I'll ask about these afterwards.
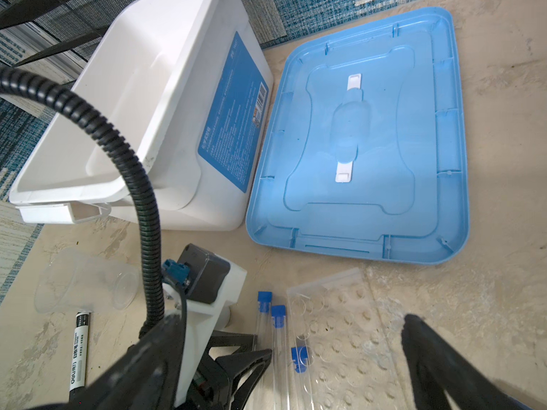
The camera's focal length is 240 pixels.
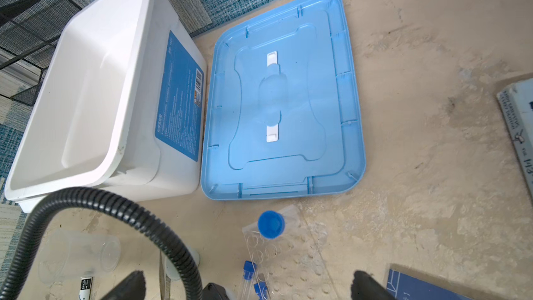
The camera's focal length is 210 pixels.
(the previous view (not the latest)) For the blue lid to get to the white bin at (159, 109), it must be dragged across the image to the left.
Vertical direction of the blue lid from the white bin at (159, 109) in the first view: down
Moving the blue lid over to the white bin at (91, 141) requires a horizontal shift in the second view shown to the left.
